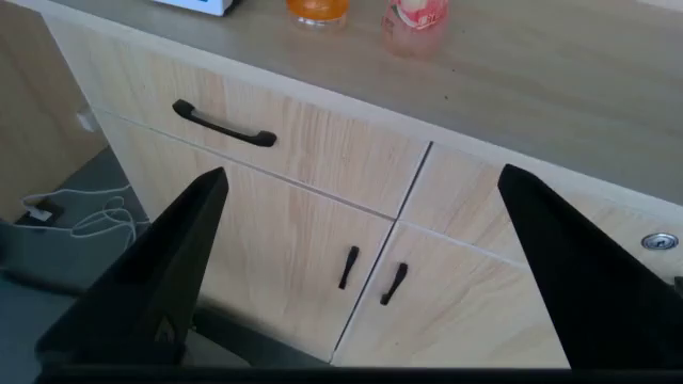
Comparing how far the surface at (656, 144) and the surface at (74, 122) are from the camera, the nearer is the surface at (656, 144).
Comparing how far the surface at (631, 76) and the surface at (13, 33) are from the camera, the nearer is the surface at (631, 76).
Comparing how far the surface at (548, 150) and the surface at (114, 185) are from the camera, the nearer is the surface at (548, 150).
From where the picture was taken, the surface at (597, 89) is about 14.0 inches away.
